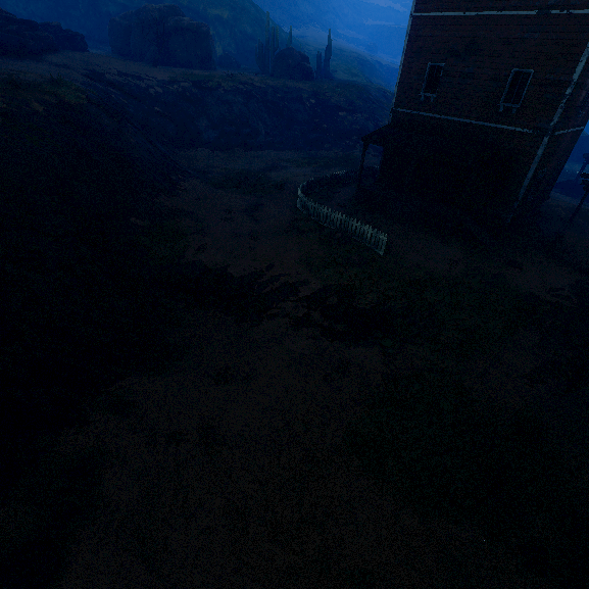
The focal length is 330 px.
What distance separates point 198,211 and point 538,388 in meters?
17.0

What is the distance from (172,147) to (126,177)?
12.2 m

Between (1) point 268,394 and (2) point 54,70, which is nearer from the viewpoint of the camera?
(1) point 268,394

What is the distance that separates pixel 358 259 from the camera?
1432 cm

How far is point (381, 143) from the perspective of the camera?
17507 millimetres

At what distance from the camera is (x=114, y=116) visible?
771 inches

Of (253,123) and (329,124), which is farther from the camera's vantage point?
(329,124)

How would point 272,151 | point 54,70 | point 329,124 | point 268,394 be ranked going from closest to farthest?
point 268,394
point 54,70
point 272,151
point 329,124

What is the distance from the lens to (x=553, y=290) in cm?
1351

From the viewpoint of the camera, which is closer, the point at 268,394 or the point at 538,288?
the point at 268,394

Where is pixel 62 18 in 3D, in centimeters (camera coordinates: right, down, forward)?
(-3251, -3863, 4801)

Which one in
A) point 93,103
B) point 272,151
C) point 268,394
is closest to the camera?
point 268,394

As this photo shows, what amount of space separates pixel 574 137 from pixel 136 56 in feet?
138

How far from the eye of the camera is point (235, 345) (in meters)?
12.5

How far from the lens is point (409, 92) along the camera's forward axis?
57.5 feet

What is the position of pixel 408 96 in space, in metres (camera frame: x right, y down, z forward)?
(6.15, -10.60, 17.66)

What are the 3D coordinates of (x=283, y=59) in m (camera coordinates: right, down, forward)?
(-1.29, -27.58, 39.32)

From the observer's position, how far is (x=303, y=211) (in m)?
19.0

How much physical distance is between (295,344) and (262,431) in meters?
3.56

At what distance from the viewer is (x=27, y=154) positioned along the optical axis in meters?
12.9

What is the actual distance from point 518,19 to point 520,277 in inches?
417

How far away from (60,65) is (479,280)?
32.3 metres

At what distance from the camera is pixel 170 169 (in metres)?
20.4
